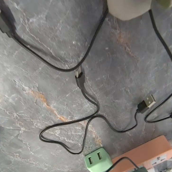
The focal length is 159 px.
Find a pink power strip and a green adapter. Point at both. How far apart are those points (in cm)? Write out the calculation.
Pink power strip: pixel (144, 154), depth ≈ 31.4 cm
Green adapter: pixel (98, 160), depth ≈ 27.6 cm
Gap across the image ≈ 9.8 cm
Depth gap = 31.4 - 27.6 = 3.8 cm
Total distance = sqrt(gap across the image^2 + depth gap^2) = sqrt(9.8^2 + 3.8^2) = 10.5 cm
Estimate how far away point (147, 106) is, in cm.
21.6
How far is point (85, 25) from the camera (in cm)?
13.7
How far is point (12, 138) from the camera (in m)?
0.209
